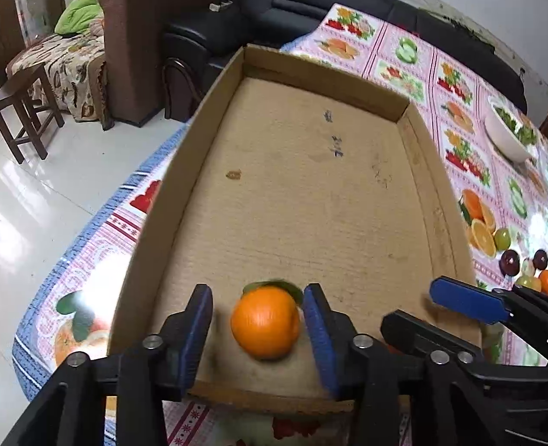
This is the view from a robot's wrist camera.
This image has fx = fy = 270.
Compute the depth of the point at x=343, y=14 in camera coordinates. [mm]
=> Approx. 411 mm.
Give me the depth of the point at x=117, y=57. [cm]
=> Approx. 90.5 cm.
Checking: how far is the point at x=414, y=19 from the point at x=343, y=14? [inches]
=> Approx. 41.9 in.
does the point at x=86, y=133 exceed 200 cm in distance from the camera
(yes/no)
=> No.
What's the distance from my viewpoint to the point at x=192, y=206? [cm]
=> Approx. 17.0 cm.
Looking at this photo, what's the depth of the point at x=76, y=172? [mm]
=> Approx. 1070 mm.
